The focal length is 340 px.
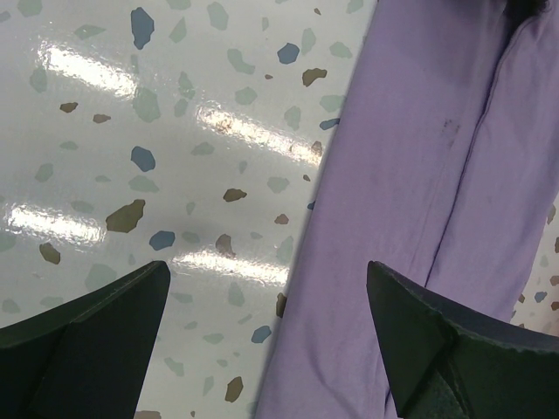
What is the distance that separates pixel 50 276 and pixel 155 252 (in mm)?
59

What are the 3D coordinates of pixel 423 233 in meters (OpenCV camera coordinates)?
(0.115, 0.018, 0.283)

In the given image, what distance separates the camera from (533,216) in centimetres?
32.8

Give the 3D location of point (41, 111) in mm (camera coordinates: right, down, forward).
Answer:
(-131, -54, 181)

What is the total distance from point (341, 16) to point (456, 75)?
109 millimetres

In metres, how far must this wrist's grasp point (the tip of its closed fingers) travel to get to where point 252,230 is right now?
0.087

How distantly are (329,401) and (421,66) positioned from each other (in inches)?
10.91

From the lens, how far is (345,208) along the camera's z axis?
25.4 centimetres

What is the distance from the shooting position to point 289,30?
21.9 centimetres

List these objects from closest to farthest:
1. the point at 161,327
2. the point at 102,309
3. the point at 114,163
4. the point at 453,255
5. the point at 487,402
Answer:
1. the point at 487,402
2. the point at 102,309
3. the point at 114,163
4. the point at 161,327
5. the point at 453,255

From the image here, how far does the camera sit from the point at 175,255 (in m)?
0.218

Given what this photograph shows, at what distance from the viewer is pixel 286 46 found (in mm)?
220

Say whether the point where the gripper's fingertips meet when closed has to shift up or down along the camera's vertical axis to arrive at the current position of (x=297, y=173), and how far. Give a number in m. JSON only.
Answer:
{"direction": "up", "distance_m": 0.052}

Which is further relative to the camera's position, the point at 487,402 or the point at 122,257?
the point at 122,257

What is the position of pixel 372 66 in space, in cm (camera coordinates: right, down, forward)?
(6.3, -10.4, 24.2)

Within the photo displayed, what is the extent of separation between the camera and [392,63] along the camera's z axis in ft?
0.812

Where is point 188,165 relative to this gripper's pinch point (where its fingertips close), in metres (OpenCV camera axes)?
(-0.052, -0.054, 0.063)

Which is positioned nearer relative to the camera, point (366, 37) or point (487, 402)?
point (487, 402)

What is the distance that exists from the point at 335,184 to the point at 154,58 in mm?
142

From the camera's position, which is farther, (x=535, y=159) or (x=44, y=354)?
(x=535, y=159)

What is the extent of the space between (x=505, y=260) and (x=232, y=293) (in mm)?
264

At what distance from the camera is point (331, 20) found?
227 millimetres

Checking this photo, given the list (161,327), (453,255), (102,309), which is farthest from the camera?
(453,255)

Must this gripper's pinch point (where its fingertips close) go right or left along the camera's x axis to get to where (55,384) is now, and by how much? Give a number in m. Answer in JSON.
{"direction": "left", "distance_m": 0.042}

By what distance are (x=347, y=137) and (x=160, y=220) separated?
14.0 cm

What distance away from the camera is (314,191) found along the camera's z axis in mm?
244

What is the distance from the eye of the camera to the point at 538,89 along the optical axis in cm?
30.2
